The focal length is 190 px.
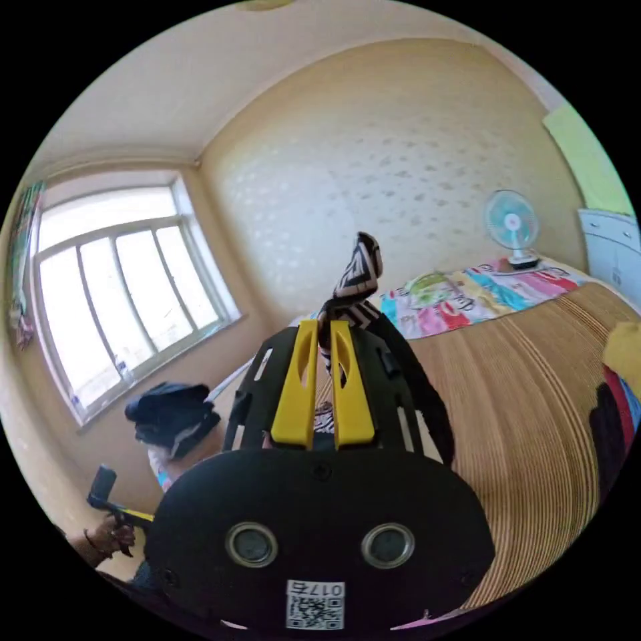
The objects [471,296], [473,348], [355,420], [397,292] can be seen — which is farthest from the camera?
[397,292]

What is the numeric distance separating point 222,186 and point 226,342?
62.56 inches

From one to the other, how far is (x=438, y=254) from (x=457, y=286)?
0.355 m

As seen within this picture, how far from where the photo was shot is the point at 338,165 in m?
1.039

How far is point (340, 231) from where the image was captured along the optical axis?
4.198 ft

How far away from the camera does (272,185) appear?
1.284 m

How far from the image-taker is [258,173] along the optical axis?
126.5 cm

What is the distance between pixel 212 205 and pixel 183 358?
1627 mm

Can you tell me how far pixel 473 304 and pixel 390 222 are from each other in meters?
0.794

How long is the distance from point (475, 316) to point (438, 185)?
940 mm

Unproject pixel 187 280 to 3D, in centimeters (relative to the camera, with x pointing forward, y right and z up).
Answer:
(151.8, -128.0, 44.5)

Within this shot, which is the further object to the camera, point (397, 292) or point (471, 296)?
point (397, 292)

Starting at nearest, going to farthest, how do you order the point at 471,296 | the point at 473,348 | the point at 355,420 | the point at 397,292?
the point at 355,420 → the point at 473,348 → the point at 471,296 → the point at 397,292

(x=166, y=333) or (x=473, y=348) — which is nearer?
(x=473, y=348)

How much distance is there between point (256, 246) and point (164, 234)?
99.4cm

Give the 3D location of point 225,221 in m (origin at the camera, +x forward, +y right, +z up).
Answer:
(1.633, -0.984, 1.100)

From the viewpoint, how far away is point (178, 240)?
1.477 metres

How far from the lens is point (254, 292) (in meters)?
1.886

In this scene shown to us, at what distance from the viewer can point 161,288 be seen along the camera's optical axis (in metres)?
1.279

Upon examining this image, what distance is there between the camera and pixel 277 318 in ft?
6.324

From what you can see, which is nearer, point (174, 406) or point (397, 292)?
point (174, 406)

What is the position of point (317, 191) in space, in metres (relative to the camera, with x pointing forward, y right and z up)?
(1.192, -0.015, 1.009)

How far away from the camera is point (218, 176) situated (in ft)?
4.648
